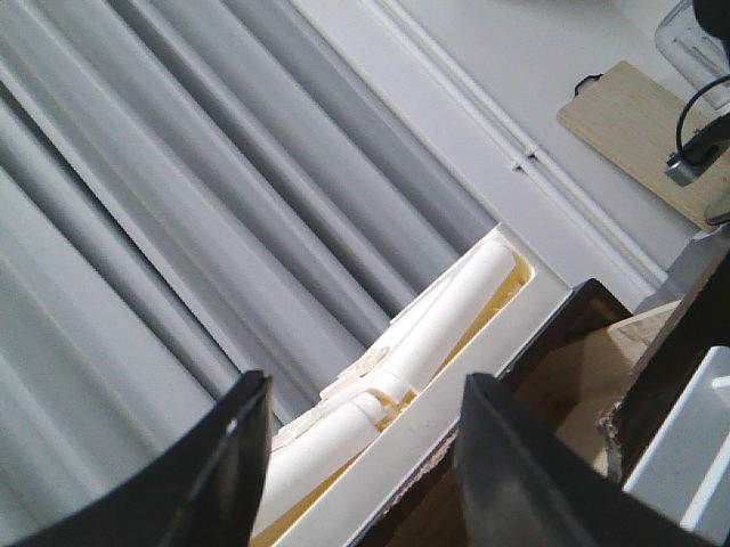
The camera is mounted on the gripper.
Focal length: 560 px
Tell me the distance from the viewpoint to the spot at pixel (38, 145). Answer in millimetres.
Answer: 885 mm
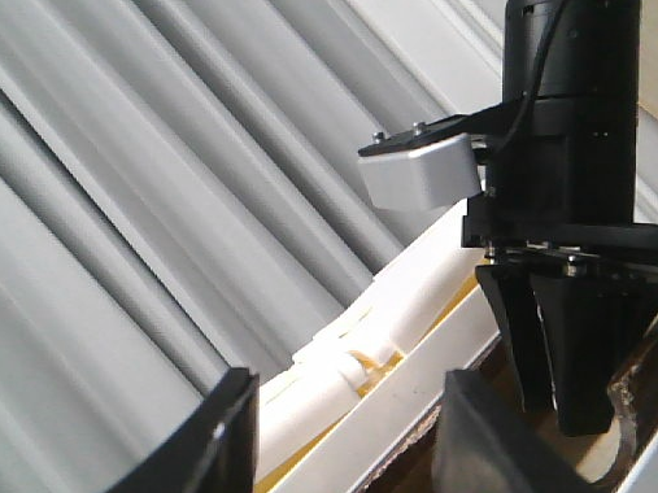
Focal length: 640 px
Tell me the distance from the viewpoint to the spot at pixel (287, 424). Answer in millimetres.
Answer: 313 mm
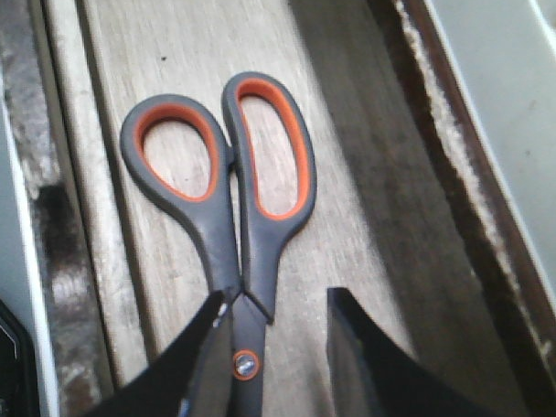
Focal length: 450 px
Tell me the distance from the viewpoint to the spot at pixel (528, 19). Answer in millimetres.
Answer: 105 mm
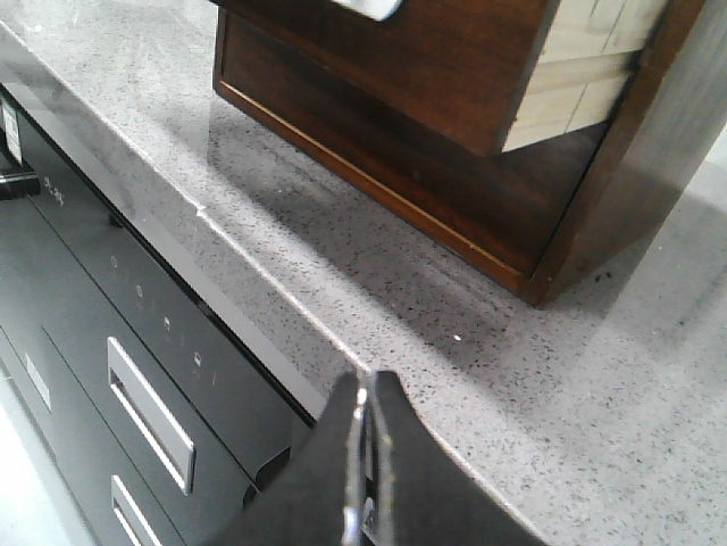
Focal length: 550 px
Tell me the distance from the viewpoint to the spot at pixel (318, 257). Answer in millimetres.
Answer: 334 mm
